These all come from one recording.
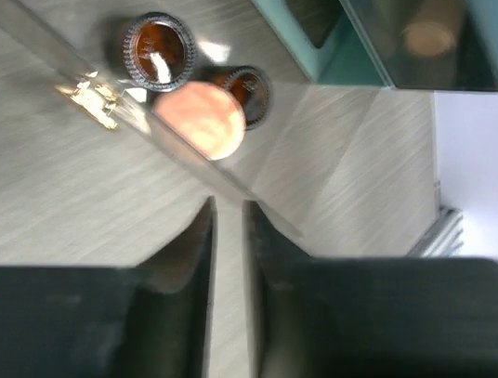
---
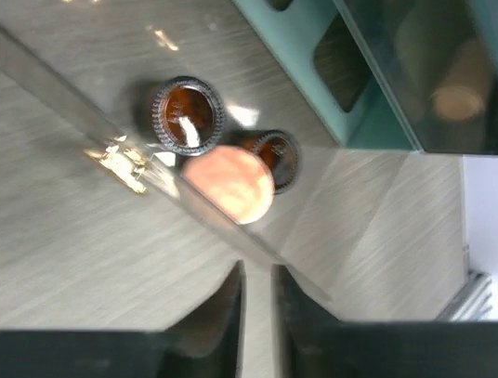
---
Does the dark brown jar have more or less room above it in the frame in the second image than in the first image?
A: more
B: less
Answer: A
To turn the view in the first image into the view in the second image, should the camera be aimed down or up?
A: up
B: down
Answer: A
